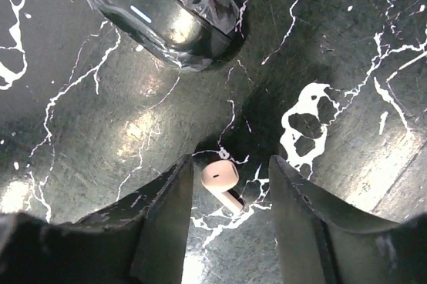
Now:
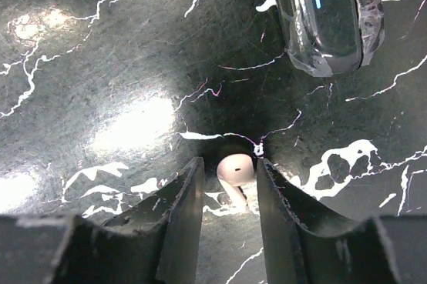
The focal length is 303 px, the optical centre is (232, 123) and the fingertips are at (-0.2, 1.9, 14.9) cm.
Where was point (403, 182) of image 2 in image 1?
[385, 96]
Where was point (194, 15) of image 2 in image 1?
[103, 88]
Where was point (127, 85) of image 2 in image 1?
[98, 167]
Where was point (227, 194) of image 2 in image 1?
[225, 205]
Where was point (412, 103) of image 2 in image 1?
[327, 20]
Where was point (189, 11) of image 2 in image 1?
[97, 88]
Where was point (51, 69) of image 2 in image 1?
[49, 188]
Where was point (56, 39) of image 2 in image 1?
[39, 167]
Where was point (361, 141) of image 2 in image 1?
[306, 87]
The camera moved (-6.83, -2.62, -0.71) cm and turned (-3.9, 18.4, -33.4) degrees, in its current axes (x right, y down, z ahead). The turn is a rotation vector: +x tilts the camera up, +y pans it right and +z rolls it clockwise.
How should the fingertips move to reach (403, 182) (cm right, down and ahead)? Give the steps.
Same point in image 1: (385, 96)
Lens distortion: small
Corrected for the turn = (385, 96) rotated by (3.9, -18.4, 33.4) degrees = (278, 134)
Disparity in x = 278 − 403 = -125 px
Pixels from centre = 278 − 232 = 46 px
Depth = (focal length × move right − pixels from centre × move ahead) ÷ disparity = (303 × (-6.83) − 46 × (-0.71)) ÷ (-125) = (-2069.49 − (-32.66)) ÷ (-125) = -2036.83 ÷ (-125) = 16.3 cm
Right of the camera = (x − centre x) × depth ÷ focal length = (403 − 232) × 16.3 ÷ 303 = 9.2 cm
Down from the camera = (y − centre y) × depth ÷ focal length = (182 − 123) × 16.3 ÷ 303 = 3.2 cm
Offset = (right, down, depth) − fingertips = (9.2, 3.2, 16.3) − (-0.2, 1.9, 14.9) = (9.4, 1.3, 1.4) cm
Between the fingers? no
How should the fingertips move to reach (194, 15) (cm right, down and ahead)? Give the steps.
Same point in image 1: (103, 88)
Lens distortion: small
Corrected for the turn = (103, 88) rotated by (3.9, -18.4, 33.4) degrees = (28, -53)
Disparity in x = 28 − 194 = -166 px
Pixels from centre = 28 − 232 = -204 px
Depth = (focal length × move right − pixels from centre × move ahead) ÷ disparity = (303 × (-6.83) − (-204) × (-0.71)) ÷ (-166) = (-2069.49 − 144.84) ÷ (-166) = -2214.33 ÷ (-166) = 13.3 cm
Right of the camera = (x − centre x) × depth ÷ focal length = (194 − 232) × 13.3 ÷ 303 = -1.7 cm
Down from the camera = (y − centre y) × depth ÷ focal length = (15 − 123) × 13.3 ÷ 303 = -4.7 cm
Offset = (right, down, depth) − fingertips = (-1.7, -4.7, 13.3) − (-0.2, 1.9, 14.9) = (-1.5, -6.6, -1.6) cm
Between the fingers? no
